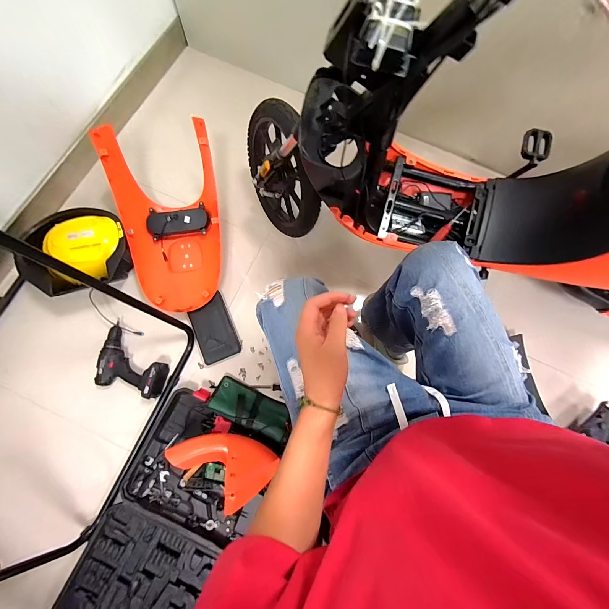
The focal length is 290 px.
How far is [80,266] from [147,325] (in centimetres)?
26.1

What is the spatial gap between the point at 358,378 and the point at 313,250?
0.69m

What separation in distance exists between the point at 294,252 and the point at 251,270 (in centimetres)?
18.2

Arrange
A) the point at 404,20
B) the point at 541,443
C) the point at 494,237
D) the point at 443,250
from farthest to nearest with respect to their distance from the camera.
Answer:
1. the point at 494,237
2. the point at 443,250
3. the point at 404,20
4. the point at 541,443

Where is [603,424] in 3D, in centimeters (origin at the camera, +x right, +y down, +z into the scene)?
(93.4, 37.5, 91.8)

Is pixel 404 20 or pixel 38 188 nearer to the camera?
pixel 404 20

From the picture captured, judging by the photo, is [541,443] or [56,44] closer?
[541,443]

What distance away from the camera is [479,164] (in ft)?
3.97

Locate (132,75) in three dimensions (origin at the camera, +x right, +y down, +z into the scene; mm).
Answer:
(-653, -867, 1116)

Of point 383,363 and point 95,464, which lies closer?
point 383,363

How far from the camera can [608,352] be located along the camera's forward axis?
3.529 feet

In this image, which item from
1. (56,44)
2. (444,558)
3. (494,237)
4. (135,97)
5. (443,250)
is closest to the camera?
(444,558)

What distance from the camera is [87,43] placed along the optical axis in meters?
0.98

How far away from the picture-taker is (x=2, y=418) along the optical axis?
0.93 meters

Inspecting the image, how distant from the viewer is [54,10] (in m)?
0.89

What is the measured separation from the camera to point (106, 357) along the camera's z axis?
902mm

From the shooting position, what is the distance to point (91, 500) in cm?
100.8

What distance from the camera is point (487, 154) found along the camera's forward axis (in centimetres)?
116.3

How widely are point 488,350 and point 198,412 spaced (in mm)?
783

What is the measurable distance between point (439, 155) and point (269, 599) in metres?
1.52

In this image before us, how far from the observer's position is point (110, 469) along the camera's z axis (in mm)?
1085

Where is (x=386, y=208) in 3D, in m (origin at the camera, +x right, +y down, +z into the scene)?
(0.239, -0.279, 0.856)

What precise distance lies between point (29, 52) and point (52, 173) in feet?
1.08
